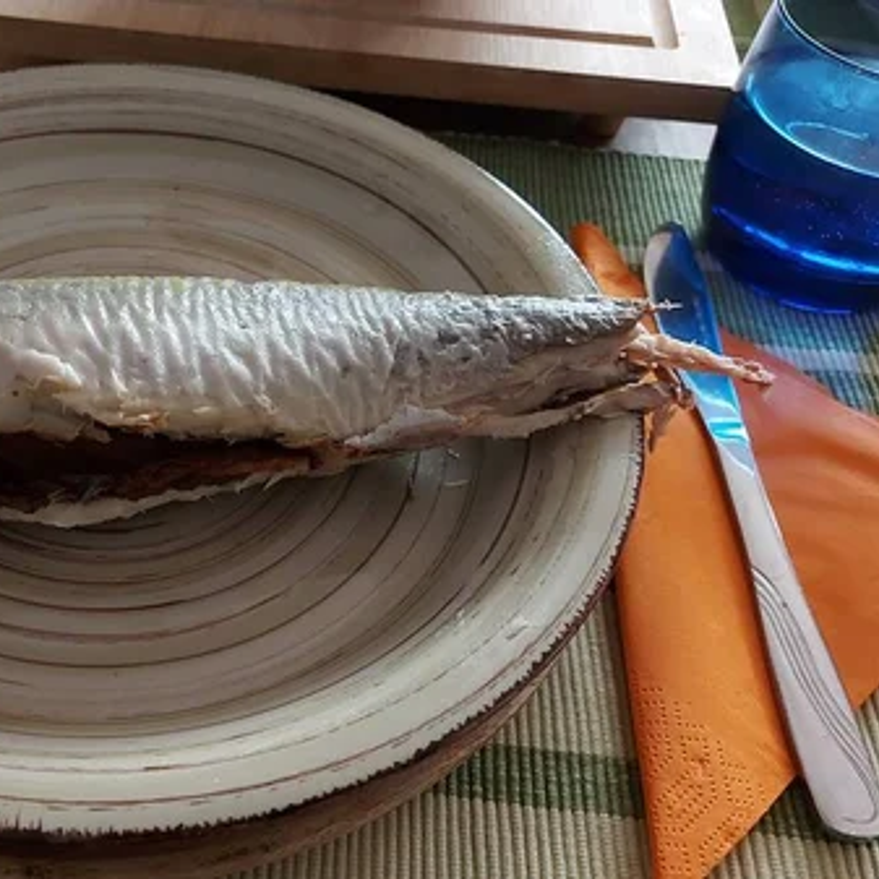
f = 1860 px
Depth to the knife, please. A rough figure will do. It's 495 mm away.
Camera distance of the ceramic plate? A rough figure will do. 451 mm or so.
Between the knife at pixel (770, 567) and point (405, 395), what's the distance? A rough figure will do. Somewhere around 113 mm.
